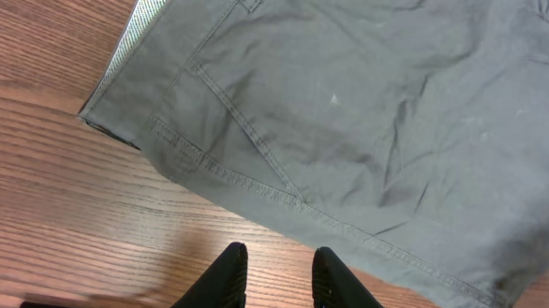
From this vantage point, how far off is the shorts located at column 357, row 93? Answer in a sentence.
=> In camera coordinates, the shorts located at column 357, row 93 has a depth of 26 centimeters.
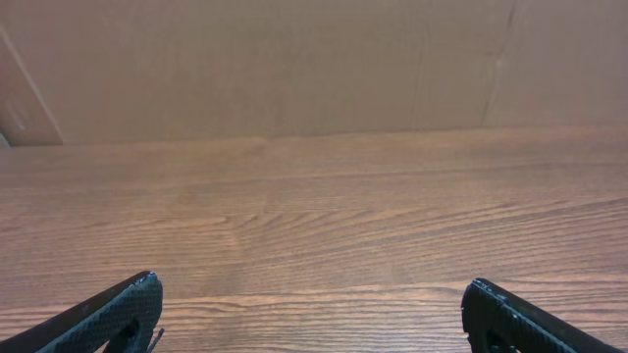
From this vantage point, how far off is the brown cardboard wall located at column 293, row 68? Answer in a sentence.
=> In camera coordinates, the brown cardboard wall located at column 293, row 68 has a depth of 55 centimeters.
